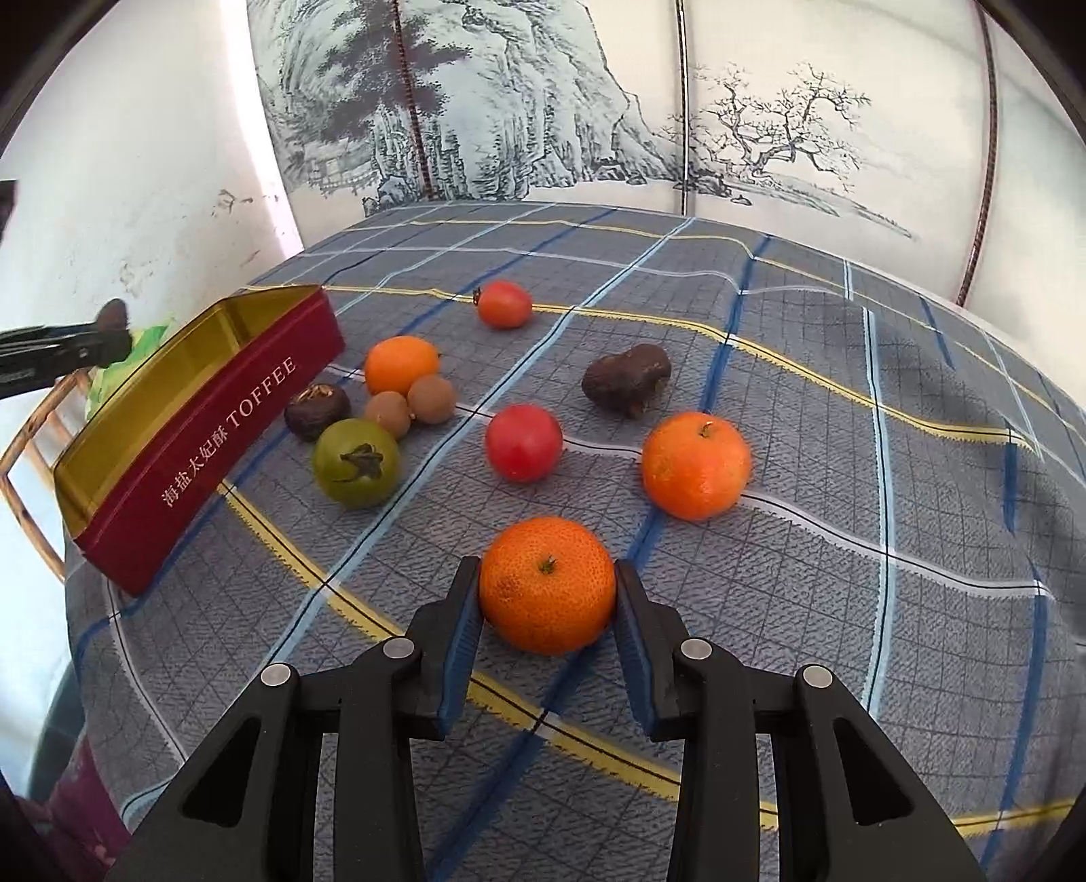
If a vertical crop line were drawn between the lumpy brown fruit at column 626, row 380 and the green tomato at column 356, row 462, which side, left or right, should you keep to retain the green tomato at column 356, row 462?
Left
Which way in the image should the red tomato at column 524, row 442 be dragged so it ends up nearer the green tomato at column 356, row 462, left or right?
Left
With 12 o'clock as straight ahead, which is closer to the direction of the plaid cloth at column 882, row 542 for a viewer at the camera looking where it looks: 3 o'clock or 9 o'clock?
3 o'clock
